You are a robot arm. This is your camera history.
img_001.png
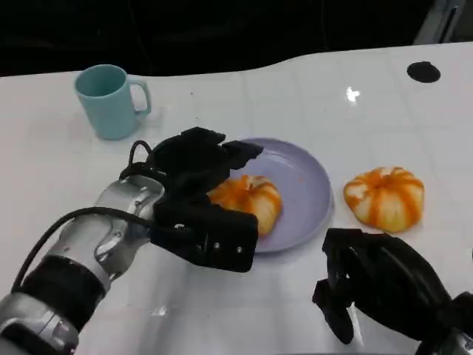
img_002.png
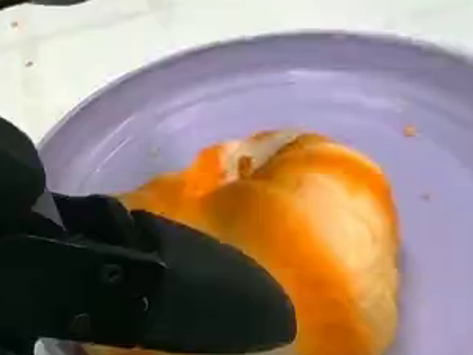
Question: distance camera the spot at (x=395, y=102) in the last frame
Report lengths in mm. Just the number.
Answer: 278

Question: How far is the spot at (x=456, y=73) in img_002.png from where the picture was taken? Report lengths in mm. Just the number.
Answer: 268

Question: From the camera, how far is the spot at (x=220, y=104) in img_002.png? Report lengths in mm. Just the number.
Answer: 289

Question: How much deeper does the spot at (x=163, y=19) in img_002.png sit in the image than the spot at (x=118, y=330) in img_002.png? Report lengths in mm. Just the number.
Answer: 293

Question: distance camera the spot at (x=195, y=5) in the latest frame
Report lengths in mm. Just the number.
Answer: 410

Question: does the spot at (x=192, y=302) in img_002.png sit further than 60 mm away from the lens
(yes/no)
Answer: yes

